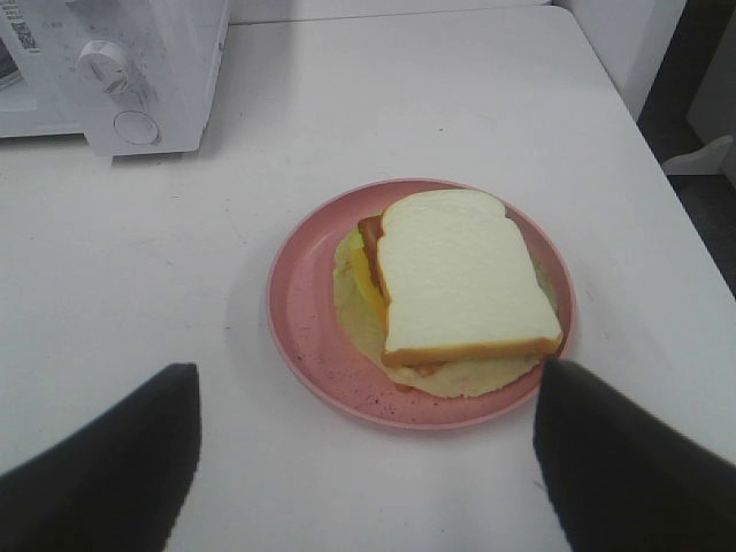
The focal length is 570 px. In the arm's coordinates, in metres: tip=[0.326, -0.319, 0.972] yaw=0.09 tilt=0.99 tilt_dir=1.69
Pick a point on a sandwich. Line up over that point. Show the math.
Sandwich: at (459, 288)
Where the gripper would land: below the image
Error right in the image ≈ 0.057 m
Error up in the image ≈ 0.152 m
Image right, in the arm's axes = (cos(yaw), sin(yaw)) = (cos(0.09), sin(0.09)) = (0.996, 0.090)
Image up, in the arm's axes = (-sin(yaw), cos(yaw)) = (-0.090, 0.996)
Move = error right · image right + error up · image up = 0.057 · (0.996, 0.090) + 0.152 · (-0.090, 0.996) = (0.043, 0.157) m
Goal = tip + move = (0.326, -0.319) + (0.043, 0.157) = (0.369, -0.162) m
Distance to move = √(0.043² + 0.157²) = 0.163 m
Already lined up (within 0.02 m)? 0.163 ≥ 0.02, so no
